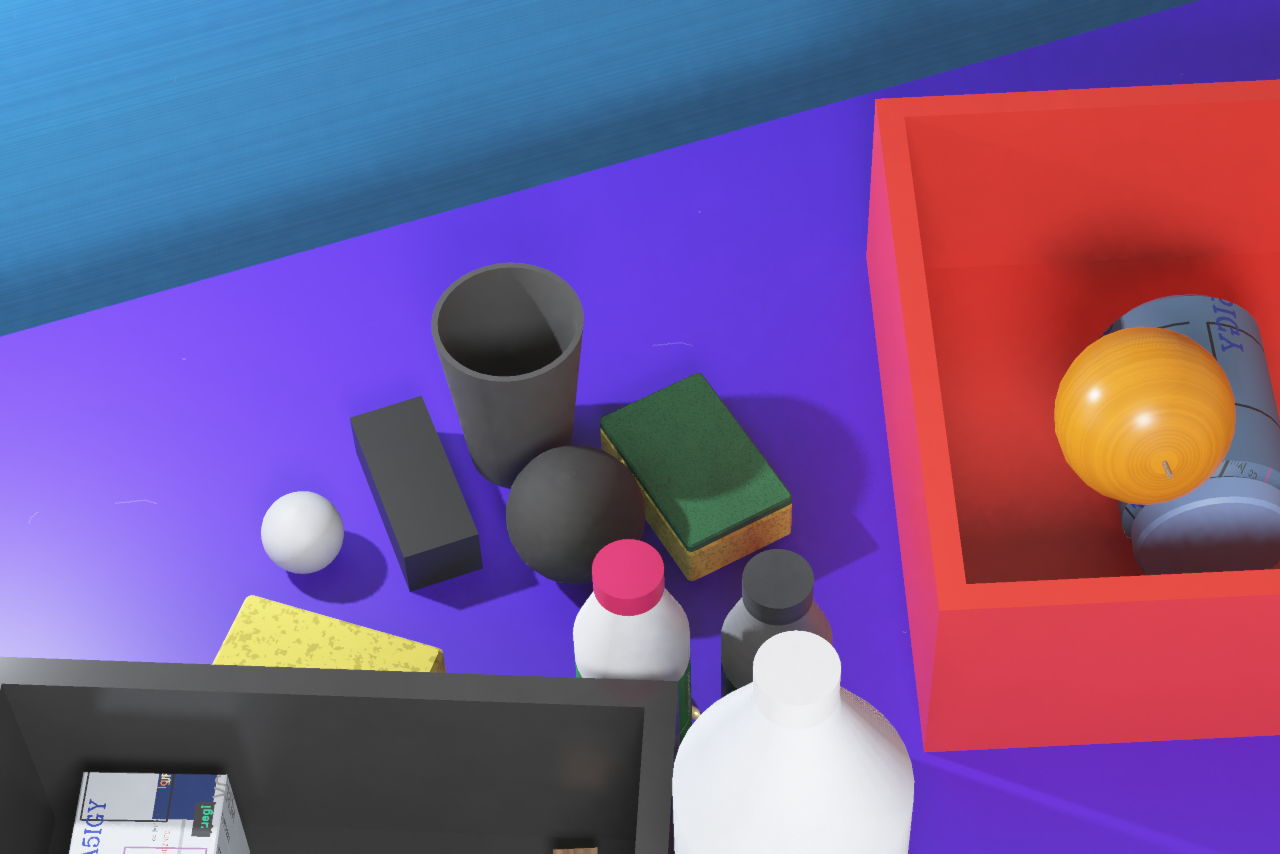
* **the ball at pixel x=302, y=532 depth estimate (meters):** 1.32
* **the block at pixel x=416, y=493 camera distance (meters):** 1.34
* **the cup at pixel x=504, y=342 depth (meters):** 1.37
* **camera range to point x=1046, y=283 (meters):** 1.44
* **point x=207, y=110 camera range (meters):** 1.56
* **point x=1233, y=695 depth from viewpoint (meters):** 1.25
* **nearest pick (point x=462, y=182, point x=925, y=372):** point x=925, y=372
